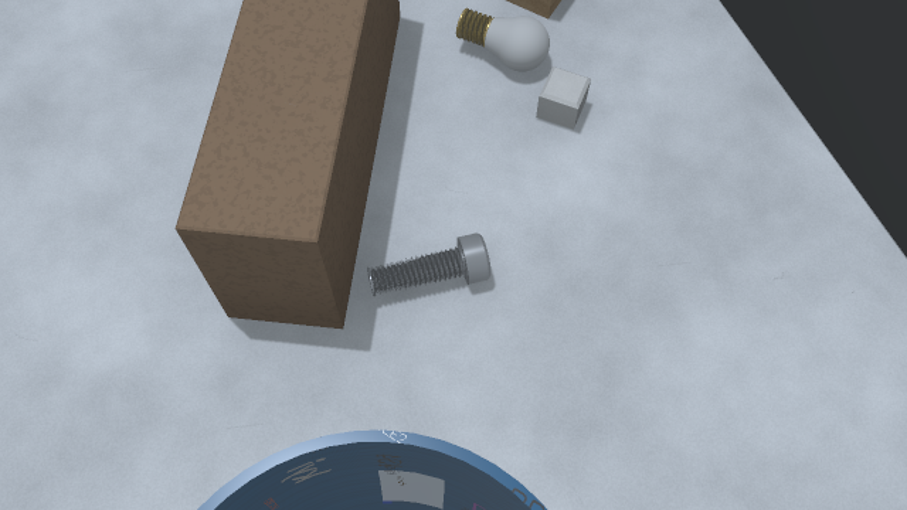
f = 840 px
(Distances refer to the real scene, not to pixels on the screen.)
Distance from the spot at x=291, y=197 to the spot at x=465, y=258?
around 3.0 inches

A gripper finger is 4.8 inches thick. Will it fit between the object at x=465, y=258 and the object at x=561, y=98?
no

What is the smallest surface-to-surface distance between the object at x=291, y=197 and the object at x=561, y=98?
around 2.6 inches

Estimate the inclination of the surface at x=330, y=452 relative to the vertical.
around 2°

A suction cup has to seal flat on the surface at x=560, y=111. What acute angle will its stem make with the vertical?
around 89°

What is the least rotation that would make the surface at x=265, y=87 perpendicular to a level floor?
around 90°

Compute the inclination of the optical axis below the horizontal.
around 63°

